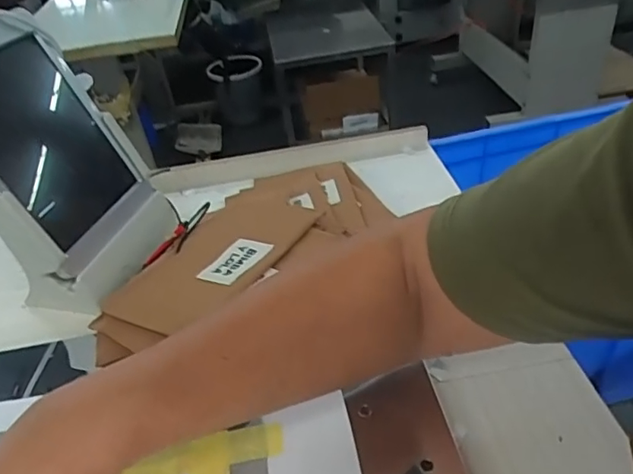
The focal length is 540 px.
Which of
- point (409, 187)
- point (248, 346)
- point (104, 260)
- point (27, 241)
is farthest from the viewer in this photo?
point (409, 187)

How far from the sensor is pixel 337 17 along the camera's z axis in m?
2.676

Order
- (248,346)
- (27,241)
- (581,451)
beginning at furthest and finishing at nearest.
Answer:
(27,241) > (581,451) > (248,346)

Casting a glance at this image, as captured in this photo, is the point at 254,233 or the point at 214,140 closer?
the point at 254,233

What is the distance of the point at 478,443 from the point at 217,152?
7.148ft

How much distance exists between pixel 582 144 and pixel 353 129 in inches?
77.27

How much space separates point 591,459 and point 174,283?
33.0 cm

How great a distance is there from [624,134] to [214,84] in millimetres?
2500

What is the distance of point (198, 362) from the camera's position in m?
0.268

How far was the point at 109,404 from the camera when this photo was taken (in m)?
0.248

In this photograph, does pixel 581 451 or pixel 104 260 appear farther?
pixel 104 260

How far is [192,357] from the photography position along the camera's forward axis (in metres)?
0.269

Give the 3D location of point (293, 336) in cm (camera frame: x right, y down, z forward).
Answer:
(-1.2, 5.3, 28.3)

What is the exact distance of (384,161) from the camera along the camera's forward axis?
66.7 centimetres

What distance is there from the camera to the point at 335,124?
7.260 ft

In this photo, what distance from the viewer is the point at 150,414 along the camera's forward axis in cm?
25.3

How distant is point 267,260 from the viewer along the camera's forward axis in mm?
451

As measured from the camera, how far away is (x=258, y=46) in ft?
9.153

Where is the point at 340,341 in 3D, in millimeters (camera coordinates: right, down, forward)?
(13, 57, 291)

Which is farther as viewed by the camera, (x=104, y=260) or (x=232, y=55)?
(x=232, y=55)

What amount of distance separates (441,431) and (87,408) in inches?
9.89

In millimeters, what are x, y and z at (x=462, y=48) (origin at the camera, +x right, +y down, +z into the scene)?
(668, -865, 2466)

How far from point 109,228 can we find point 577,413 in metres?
0.466
